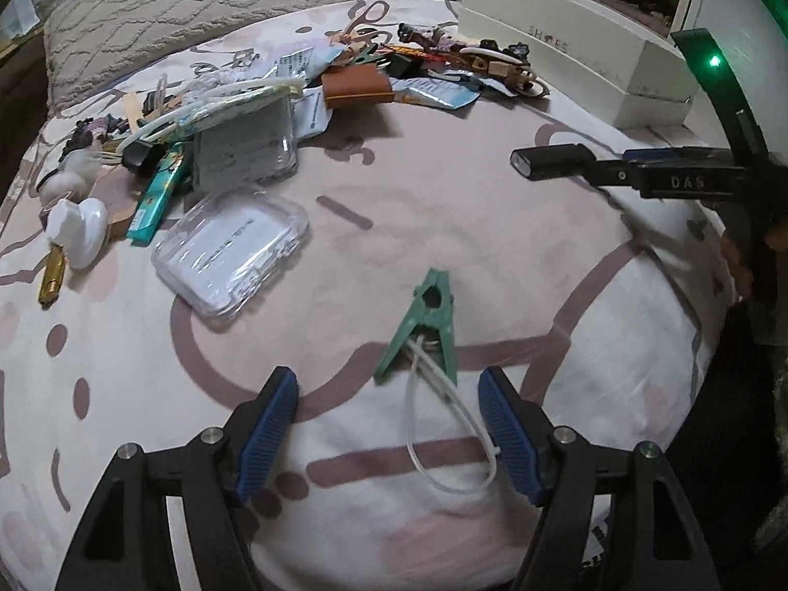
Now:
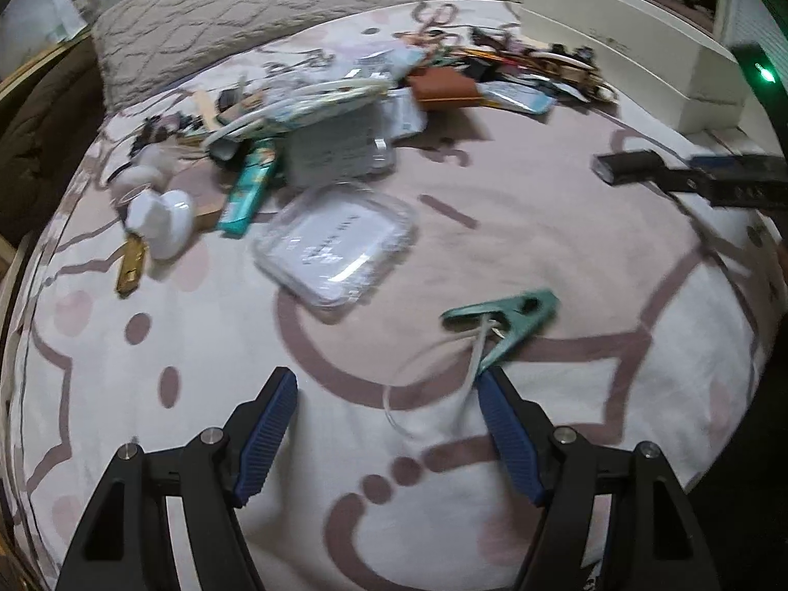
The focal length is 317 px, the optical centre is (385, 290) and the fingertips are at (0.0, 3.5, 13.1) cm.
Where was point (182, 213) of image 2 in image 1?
[96, 222]
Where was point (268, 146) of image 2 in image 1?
[178, 151]
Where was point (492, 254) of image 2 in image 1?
[386, 256]
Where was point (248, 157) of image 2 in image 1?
[161, 162]
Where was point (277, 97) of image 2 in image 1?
[192, 99]
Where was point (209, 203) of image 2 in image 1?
[120, 211]
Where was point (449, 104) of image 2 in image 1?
[355, 101]
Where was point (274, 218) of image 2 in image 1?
[176, 224]
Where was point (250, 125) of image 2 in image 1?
[167, 129]
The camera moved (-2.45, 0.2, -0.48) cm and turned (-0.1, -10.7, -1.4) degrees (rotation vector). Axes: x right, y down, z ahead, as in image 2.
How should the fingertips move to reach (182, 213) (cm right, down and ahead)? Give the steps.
Match in image 1: (96, 222)
Lens distortion: too large to triangulate
Estimated depth ≈ 17.3 cm
Right of the camera ≈ -13.4 cm
Down from the camera ≈ -5.0 cm
Offset = (right, down, depth) − fingertips = (-13.4, -5.0, 17.3) − (0.0, 3.5, 13.1) = (-13.4, -8.5, 4.2) cm
Is that point where the fingertips would close? no
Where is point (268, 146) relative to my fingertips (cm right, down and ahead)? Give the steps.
Match in image 1: (178, 151)
Lens distortion: too large to triangulate
Estimated depth ≈ 20.2 cm
Right of the camera ≈ -8.5 cm
Down from the camera ≈ -10.4 cm
Offset = (right, down, depth) − fingertips = (-8.5, -10.4, 20.2) − (0.0, 3.5, 13.1) = (-8.5, -13.9, 7.1) cm
Is that point where the fingertips would close? no
